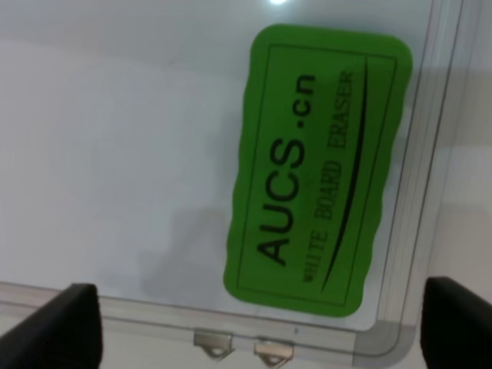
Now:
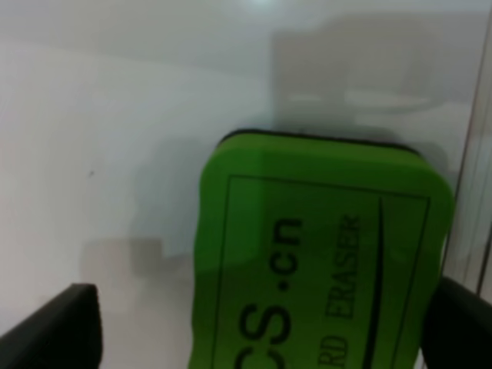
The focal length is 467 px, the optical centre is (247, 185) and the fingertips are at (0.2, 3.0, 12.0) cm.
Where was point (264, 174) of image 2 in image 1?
[293, 43]
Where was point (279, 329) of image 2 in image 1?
[296, 157]
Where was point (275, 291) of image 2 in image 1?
[295, 128]
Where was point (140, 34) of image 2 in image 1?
out of view
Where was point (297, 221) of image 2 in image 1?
[312, 77]
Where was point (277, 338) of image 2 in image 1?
[294, 163]
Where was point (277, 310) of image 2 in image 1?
[295, 143]
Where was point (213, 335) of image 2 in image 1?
[252, 162]
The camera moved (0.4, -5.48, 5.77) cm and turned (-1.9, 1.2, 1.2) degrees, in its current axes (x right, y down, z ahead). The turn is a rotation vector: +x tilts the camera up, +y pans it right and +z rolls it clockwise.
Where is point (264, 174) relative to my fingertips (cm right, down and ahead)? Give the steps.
Same point in image 1: (293, 43)
Lens distortion: small
With the camera's turn undone = (293, 43) rotated by (1.9, -1.2, -1.2) degrees = (280, 25)
Disparity in y = 25 - 174 = -149 px
Pixels from centre = 25 - 185 = -160 px
Depth = (focal length * move down - pixels from centre * move ahead) / disparity = (467 * (-5.48) - (-160) * 5.77) / (-149) = (-2559.16 - (-923.2)) / (-149) = -1635.96 / (-149) = 11.0 cm
Right of the camera = (x - centre x) * depth / focal length = (264 - 247) * 11.0 / 467 = 0.4 cm
Down from the camera = (y - centre y) * depth / focal length = (174 - 185) * 11.0 / 467 = -0.3 cm
From the fingertips = (right, down, depth) - fingertips = (0.4, -0.3, 11.0) - (0.2, 3.0, 12.0) = (0.2, -3.3, -1.0) cm
Between the fingers? no
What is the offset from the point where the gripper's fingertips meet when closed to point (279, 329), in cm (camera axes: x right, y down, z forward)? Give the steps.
Same point in image 1: (296, 157)
Lens distortion: small
With the camera's turn undone = (296, 157) rotated by (1.9, -1.2, -1.2) degrees = (285, 141)
Disparity in y = 141 - 329 = -188 px
Pixels from centre = 141 - 185 = -44 px
Depth = (focal length * move down - pixels from centre * move ahead) / disparity = (467 * (-5.48) - (-44) * 5.77) / (-188) = (-2559.16 - (-253.88)) / (-188) = -2305.28 / (-188) = 12.3 cm
Right of the camera = (x - centre x) * depth / focal length = (279 - 247) * 12.3 / 467 = 0.8 cm
Down from the camera = (y - centre y) * depth / focal length = (329 - 185) * 12.3 / 467 = 3.8 cm
From the fingertips = (right, down, depth) - fingertips = (0.8, 3.8, 12.3) - (0.2, 3.0, 12.0) = (0.6, 0.8, 0.3) cm
Between the fingers? yes
